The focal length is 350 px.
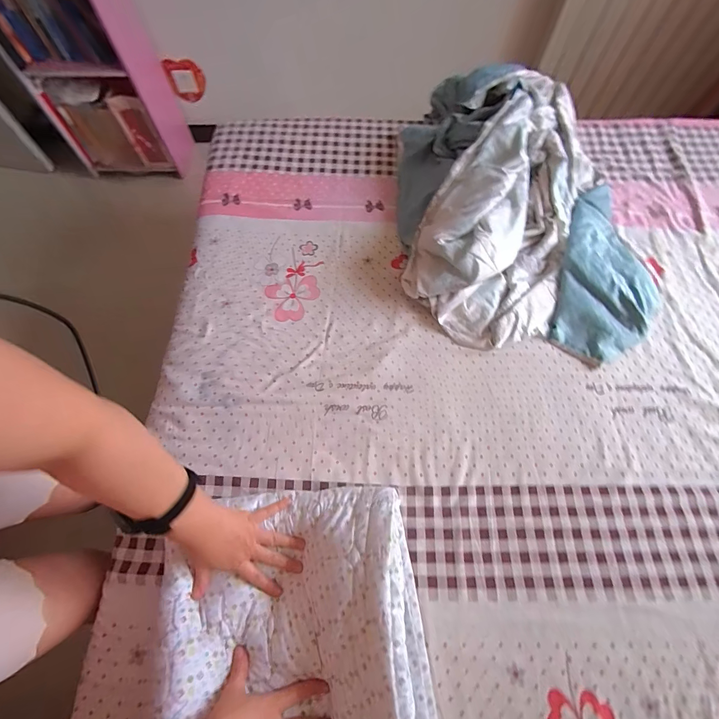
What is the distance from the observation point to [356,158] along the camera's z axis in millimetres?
987

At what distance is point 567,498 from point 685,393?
0.361m

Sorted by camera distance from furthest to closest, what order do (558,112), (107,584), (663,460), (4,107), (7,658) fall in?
(4,107) → (558,112) → (663,460) → (107,584) → (7,658)

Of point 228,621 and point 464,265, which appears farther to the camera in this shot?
point 464,265

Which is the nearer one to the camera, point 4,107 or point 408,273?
point 408,273

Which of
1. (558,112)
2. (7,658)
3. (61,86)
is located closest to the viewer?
(7,658)

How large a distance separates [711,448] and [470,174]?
74.6 centimetres

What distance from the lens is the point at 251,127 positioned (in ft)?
3.339

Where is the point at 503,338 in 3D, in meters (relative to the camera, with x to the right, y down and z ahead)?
(0.303, -0.043, 0.734)

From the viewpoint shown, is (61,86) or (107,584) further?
(61,86)

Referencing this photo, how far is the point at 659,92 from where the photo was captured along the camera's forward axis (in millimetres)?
1712

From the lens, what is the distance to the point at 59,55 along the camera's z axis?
53.59 inches

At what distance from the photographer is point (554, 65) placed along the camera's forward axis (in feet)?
5.239

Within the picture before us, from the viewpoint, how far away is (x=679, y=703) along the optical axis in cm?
51.2

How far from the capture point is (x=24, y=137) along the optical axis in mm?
1723

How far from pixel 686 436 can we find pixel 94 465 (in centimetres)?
95.1

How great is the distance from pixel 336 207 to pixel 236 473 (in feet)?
2.260

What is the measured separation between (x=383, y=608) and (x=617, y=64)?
2345 millimetres

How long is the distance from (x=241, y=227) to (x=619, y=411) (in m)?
0.942

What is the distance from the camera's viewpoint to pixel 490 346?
0.732 metres

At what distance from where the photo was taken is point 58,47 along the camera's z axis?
4.364ft

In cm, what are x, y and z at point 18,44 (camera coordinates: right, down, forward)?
(-125.0, -115.5, 127.5)

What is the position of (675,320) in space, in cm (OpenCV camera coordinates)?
(71.5, -8.8, 78.8)
